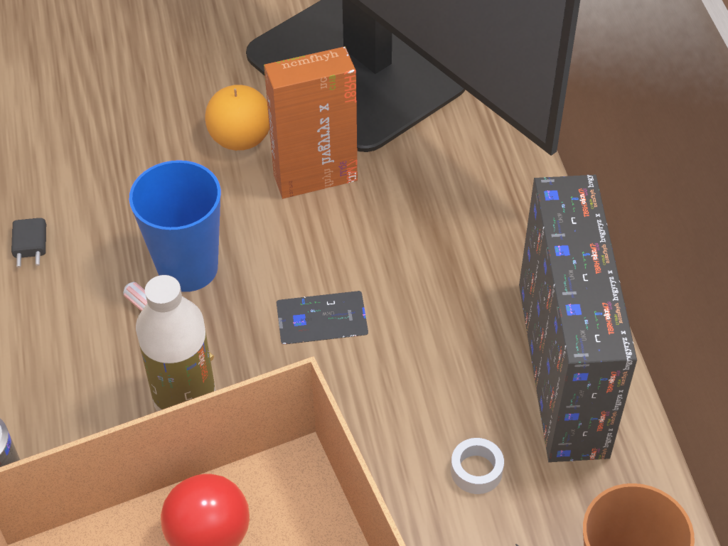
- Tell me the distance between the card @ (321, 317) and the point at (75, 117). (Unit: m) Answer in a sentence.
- My estimate is 0.39m.
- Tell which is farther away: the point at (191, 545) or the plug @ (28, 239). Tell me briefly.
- The plug @ (28, 239), by depth.
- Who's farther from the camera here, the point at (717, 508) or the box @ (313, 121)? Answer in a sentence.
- I think the point at (717, 508).
